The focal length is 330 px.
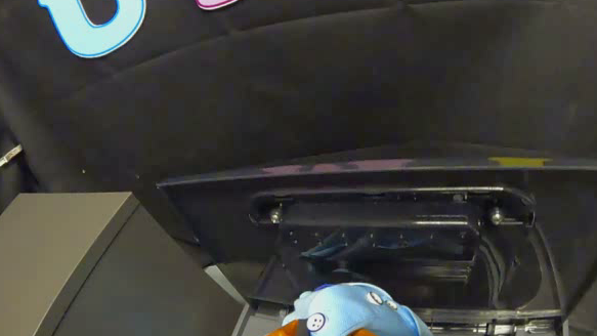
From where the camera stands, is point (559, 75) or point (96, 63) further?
point (96, 63)

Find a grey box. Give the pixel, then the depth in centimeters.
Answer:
(70, 306), 19.9 centimeters

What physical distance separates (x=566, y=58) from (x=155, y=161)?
1.104m

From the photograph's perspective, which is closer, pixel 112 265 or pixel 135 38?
pixel 112 265

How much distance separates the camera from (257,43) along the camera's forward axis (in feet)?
2.082

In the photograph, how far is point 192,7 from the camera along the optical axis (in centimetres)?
59.4

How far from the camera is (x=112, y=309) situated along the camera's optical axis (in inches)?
9.32

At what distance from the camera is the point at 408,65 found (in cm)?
59.8

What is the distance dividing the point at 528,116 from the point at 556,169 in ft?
1.886

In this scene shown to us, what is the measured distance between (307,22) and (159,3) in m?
0.339

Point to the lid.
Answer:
(408, 214)

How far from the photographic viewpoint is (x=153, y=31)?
0.641 m

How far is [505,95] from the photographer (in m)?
0.578

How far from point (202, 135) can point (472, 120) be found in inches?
25.91

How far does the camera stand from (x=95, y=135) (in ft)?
2.913

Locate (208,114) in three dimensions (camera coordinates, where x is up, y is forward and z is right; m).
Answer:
(0.152, 0.785, -0.223)

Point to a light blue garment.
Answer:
(367, 317)

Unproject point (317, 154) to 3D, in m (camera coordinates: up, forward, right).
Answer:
(0.039, 0.809, 0.047)

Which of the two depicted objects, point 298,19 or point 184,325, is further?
point 298,19

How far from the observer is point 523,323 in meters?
0.247
